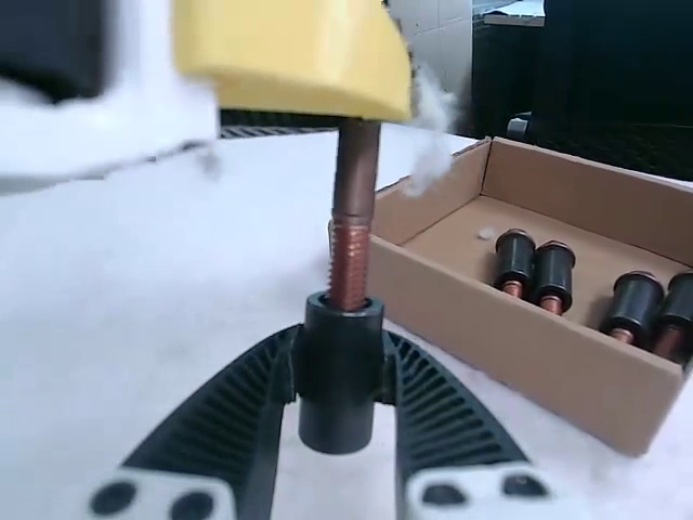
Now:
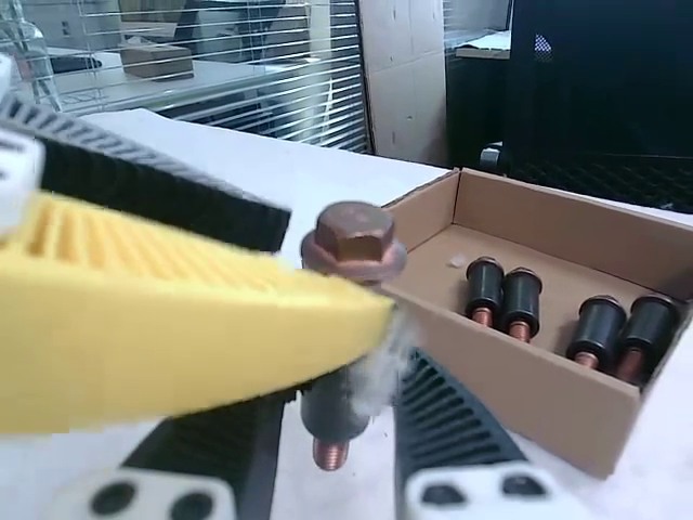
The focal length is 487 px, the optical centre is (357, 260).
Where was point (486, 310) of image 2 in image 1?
[517, 283]
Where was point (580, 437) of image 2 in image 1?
[614, 414]
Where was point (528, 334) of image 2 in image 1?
[560, 308]
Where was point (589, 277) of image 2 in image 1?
[626, 253]
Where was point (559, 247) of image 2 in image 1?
[593, 220]
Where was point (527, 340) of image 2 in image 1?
[559, 314]
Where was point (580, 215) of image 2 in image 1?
[618, 186]
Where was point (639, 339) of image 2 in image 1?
[677, 317]
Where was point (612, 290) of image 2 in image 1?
[649, 266]
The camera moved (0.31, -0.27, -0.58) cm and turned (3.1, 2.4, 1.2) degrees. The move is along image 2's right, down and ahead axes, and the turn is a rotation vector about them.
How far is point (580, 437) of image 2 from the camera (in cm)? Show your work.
Same point in image 1: (614, 414)
Lens distortion: small
Without the rotation = (614, 414) rotated by (-3.1, -2.4, -1.2) degrees = (596, 435)
Shift in x = 596 − 580 = 16 px
Pixels from centre = 596 − 357 = 239 px
Depth = (focal length × move right − pixels from centre × move ahead) / shift = (487 × 0.31 − 239 × (-0.58)) / 16 = (150.97 − (-138.62)) / 16 = 289.59 / 16 = 18.1 cm
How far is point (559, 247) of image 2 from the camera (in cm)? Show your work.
Same point in image 1: (593, 220)
Lens distortion: small
Without the rotation = (593, 220) rotated by (-3.1, -2.4, -1.2) degrees = (567, 242)
Shift in x = 567 − 559 = 8 px, too small to triangulate
Depth by eye ≈ 32.7 cm
